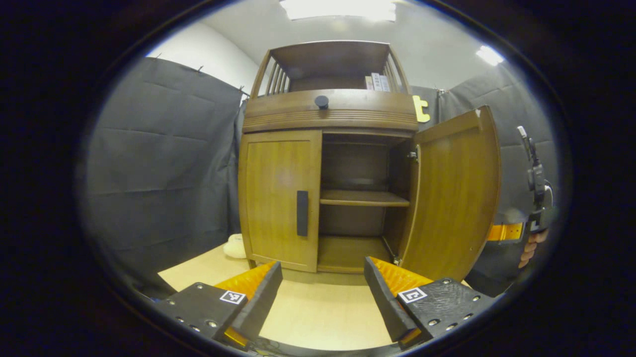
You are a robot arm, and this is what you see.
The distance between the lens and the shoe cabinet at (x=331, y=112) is 0.453 metres.
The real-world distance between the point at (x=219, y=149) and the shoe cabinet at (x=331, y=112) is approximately 1.329 metres.
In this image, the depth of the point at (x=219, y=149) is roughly 1.320 metres.
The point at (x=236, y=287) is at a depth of 0.082 metres.
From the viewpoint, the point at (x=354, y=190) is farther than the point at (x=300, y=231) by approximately 0.277 metres.
